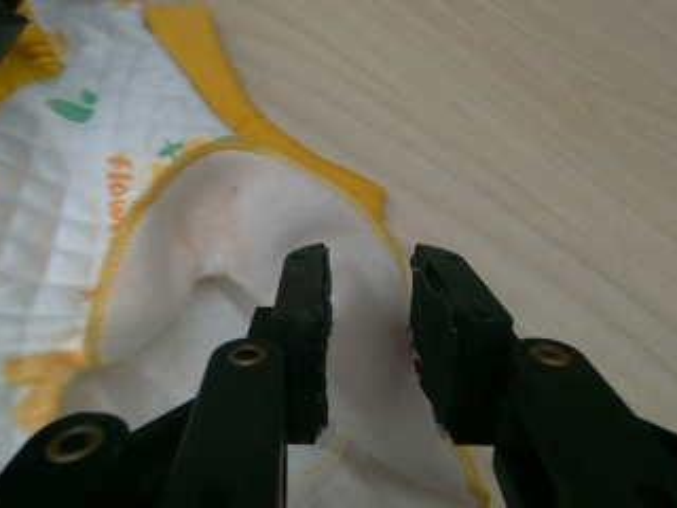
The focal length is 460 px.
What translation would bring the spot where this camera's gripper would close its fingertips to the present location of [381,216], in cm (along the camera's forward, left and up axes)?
(4.6, -0.8, 1.9)

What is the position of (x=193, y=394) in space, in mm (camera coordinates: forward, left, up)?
(120, 38, -37)

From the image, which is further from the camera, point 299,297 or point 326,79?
point 326,79

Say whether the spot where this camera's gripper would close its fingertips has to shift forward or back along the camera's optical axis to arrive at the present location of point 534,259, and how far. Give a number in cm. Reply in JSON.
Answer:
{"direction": "forward", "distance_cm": 4.4}

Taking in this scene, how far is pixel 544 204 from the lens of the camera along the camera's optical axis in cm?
16.5

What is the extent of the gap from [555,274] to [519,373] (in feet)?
0.33

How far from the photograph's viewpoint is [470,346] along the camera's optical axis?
0.07 metres

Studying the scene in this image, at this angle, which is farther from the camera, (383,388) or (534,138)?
(534,138)

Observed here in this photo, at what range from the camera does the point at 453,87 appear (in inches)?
7.12

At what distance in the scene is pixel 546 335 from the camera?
14.7cm

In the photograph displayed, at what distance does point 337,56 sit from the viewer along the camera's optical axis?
182 mm

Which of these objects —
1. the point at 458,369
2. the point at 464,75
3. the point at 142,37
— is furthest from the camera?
the point at 464,75

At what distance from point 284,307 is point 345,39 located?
147 millimetres

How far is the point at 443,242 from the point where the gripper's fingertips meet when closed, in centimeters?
5.4

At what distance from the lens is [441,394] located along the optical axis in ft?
0.27

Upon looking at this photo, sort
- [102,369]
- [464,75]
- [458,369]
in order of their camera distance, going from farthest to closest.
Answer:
1. [464,75]
2. [102,369]
3. [458,369]

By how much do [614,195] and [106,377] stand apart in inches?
6.85

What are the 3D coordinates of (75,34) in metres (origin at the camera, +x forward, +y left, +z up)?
(0.157, 0.092, 0.076)

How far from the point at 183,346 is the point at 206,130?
0.208 ft

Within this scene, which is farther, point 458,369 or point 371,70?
point 371,70

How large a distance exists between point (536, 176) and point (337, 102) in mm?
78

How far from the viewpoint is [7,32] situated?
11.8 centimetres

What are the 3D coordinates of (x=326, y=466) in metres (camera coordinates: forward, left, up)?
(0.107, 0.003, -0.050)

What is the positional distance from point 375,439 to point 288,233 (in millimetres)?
54

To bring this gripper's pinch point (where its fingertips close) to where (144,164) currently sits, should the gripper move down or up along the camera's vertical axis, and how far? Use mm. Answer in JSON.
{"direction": "up", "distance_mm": 32}

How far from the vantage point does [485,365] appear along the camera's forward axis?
0.246 feet

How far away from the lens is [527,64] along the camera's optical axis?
7.38 inches
